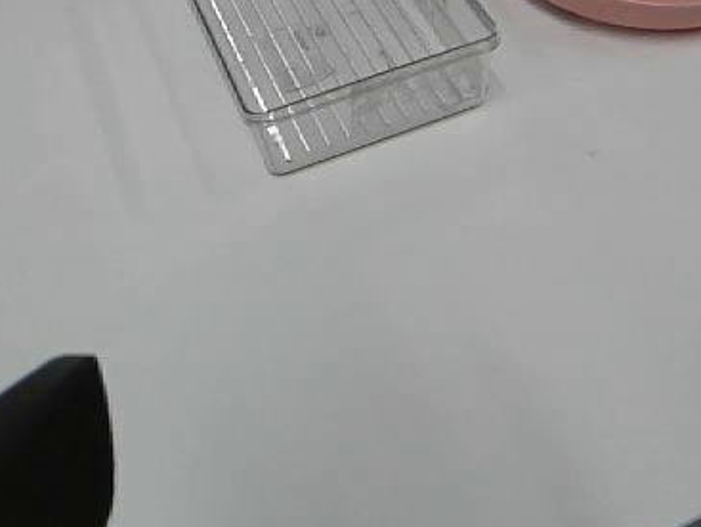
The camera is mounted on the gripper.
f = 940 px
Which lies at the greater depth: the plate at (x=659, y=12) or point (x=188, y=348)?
plate at (x=659, y=12)
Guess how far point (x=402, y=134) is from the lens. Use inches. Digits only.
19.0
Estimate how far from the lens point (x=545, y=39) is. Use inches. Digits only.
20.3
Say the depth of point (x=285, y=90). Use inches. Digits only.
20.0
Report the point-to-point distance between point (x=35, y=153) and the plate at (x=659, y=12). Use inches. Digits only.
13.3
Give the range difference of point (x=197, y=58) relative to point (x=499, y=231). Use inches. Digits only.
3.5
